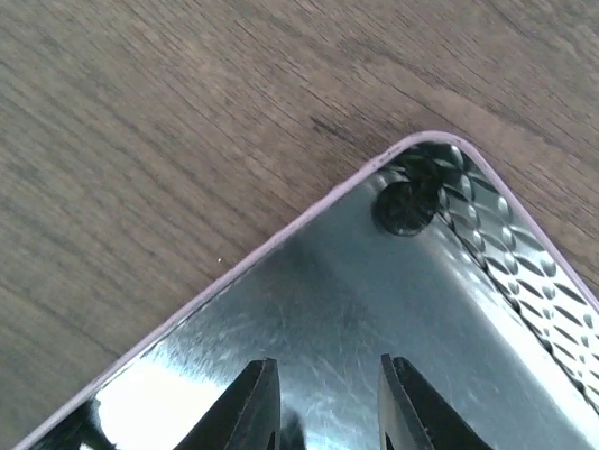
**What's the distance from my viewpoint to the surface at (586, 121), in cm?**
Estimated at 15 cm.

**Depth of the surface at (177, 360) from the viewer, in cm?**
Approximately 14 cm.

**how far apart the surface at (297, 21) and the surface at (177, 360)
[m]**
The distance is about 0.12 m.

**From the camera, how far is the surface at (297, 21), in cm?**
Roughly 15 cm from the viewpoint.

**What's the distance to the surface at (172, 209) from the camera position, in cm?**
It's 14 cm away.

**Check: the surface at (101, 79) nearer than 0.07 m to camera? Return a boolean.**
false

